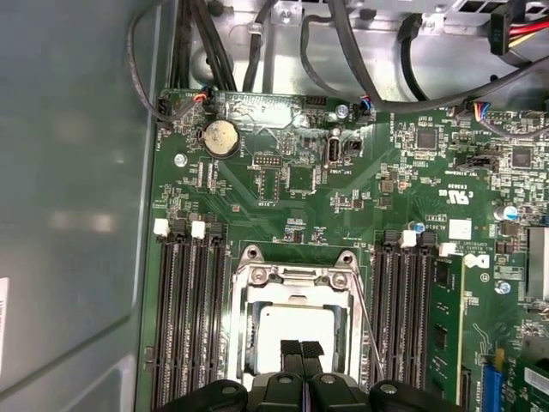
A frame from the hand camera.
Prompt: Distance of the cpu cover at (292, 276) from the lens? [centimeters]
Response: 19.3 cm

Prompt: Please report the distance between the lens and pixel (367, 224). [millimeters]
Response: 201 mm

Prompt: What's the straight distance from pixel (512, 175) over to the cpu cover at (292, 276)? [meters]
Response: 0.146 m

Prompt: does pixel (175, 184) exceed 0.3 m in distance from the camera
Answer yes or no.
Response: no

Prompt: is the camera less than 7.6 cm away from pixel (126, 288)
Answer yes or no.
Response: no

